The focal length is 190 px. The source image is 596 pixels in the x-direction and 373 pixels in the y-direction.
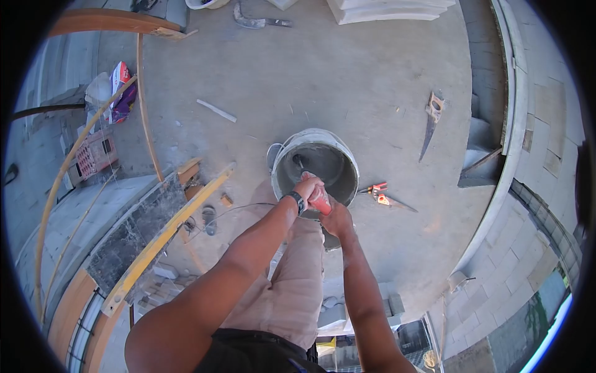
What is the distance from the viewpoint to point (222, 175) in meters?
0.896

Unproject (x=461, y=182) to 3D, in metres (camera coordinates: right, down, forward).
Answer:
(1.173, -0.050, 0.996)

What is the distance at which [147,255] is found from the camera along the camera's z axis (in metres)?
0.486

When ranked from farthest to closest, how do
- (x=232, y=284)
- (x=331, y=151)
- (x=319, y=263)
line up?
(x=331, y=151)
(x=319, y=263)
(x=232, y=284)

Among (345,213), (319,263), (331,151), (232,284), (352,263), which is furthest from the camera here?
(331,151)

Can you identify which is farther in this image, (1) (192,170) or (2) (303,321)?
(1) (192,170)

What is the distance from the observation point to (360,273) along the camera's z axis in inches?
16.08

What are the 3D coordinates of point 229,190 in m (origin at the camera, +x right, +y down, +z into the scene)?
(-0.417, 0.005, 1.129)

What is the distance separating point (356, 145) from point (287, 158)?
38.2cm

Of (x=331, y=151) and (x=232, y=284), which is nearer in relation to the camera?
(x=232, y=284)

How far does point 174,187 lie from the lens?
0.737 m

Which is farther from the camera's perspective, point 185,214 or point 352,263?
point 185,214

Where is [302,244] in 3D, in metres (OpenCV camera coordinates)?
(0.020, 0.206, 0.703)

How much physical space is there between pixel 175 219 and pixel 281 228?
17.78 inches

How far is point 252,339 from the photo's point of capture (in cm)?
34.3

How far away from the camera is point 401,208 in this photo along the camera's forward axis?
1133mm

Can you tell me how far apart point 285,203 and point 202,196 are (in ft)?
1.658

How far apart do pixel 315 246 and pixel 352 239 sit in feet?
0.795

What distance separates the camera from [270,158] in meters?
0.977

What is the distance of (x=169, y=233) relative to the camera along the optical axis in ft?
1.951

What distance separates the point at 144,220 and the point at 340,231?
0.686 meters

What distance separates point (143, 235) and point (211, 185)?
16.07 inches

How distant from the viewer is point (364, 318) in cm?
33.5
